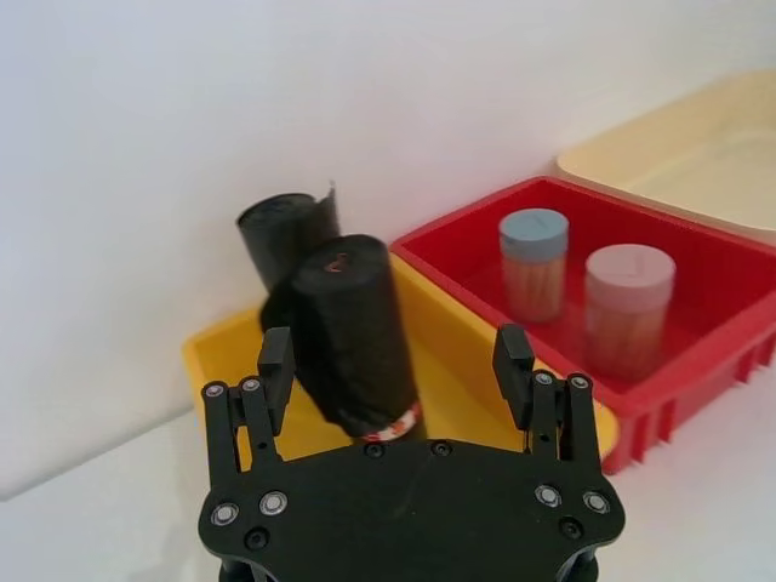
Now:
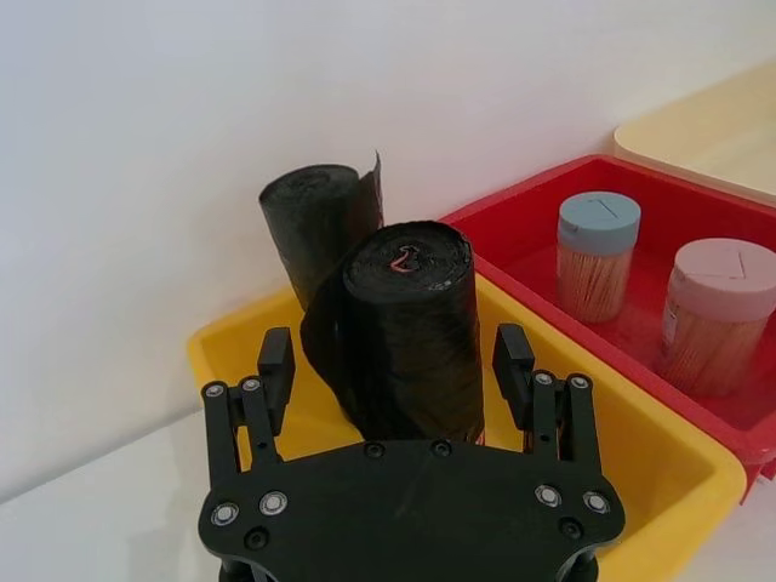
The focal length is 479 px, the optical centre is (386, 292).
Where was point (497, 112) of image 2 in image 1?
[448, 143]
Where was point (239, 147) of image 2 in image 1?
[221, 180]
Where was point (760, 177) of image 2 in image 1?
[692, 192]
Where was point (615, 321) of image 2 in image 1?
[554, 320]
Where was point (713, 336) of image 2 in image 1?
[621, 326]
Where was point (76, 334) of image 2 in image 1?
[84, 342]
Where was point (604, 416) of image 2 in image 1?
hidden
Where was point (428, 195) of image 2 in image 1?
[390, 216]
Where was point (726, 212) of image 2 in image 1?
[643, 223]
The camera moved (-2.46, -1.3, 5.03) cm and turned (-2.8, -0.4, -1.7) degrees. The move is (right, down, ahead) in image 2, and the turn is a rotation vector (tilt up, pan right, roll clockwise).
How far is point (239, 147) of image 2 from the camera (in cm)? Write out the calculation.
Same point in image 1: (221, 180)
Lens distortion: small
Without the rotation = (221, 180) rotated by (2.8, 0.4, 1.7) degrees = (226, 150)
Shift in x = 226 - 239 = -13 px
Pixels from centre = 226 - 386 = -160 px
Depth = (focal length · move right - pixels from centre · move ahead) / shift = (479 · (-2.46) - (-160) · 5.03) / (-13) = (-1178.34 - (-804.8)) / (-13) = -373.54 / (-13) = 28.7 cm
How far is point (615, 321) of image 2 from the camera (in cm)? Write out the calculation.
Same point in image 1: (554, 320)
Lens distortion: small
Without the rotation = (554, 320) rotated by (2.8, 0.4, 1.7) degrees = (557, 302)
Shift in x = 557 - 615 = -58 px
Pixels from centre = 557 - 386 = 171 px
Depth = (focal length · move right - pixels from centre · move ahead) / shift = (479 · (-2.46) - 171 · 5.03) / (-58) = (-1178.34 - 860.13) / (-58) = -2038.47 / (-58) = 35.1 cm
